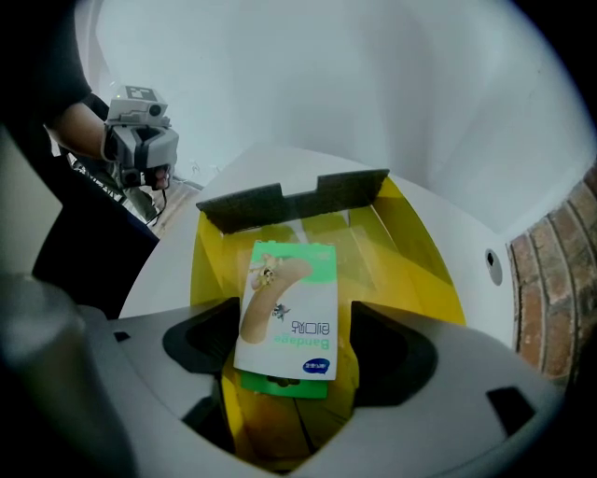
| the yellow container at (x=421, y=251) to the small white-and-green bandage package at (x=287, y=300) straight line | 0.143 meters |
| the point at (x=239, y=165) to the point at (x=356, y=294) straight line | 0.280 meters |
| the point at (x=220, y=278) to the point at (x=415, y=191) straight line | 0.327 meters |
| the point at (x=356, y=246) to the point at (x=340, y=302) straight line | 0.062 meters |
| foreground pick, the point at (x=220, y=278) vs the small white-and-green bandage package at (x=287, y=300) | the small white-and-green bandage package at (x=287, y=300) |
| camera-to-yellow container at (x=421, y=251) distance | 0.120 meters |
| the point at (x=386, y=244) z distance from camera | 0.150 meters |
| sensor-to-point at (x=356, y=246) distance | 0.149 meters |
